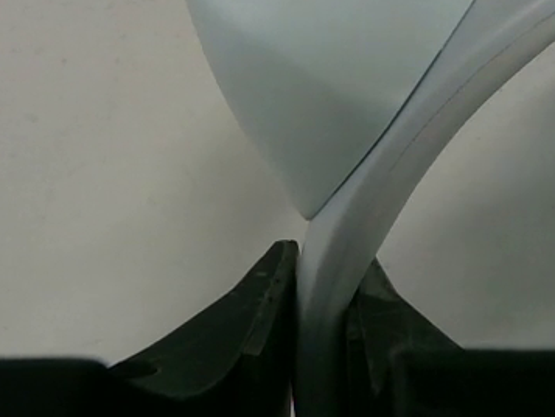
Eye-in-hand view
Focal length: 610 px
What is the direct line distance between the surface at (195, 353) and the pale pointed ear at (310, 70)? Answer in a sentence. Answer: Measured point to point, the surface at (195, 353) and the pale pointed ear at (310, 70) are 4.7 cm apart.
Depth reading at the pale pointed ear at (310, 70)? Answer in a sentence. Answer: The camera sees the pale pointed ear at (310, 70) at a depth of 9.8 cm.
Which is closer to the camera if you compare the surface at (195, 353) and the surface at (59, 69)? Answer in a sentence. Answer: Comparing how far the surface at (195, 353) and the surface at (59, 69) are from the camera, the nearer is the surface at (195, 353).
At what distance from the camera does the surface at (0, 319) appear? Answer in a sentence. Answer: The distance between the lens and the surface at (0, 319) is 31.7 cm.
Am I right that the surface at (338, 217) is closer to the camera than the surface at (227, 182), or not? True or false? Answer: true
If you stretched a string from the surface at (338, 217) straight to the surface at (59, 69), how long would it be? Answer in a sentence. Answer: Measured in 3D, the distance from the surface at (338, 217) to the surface at (59, 69) is 21.5 cm.
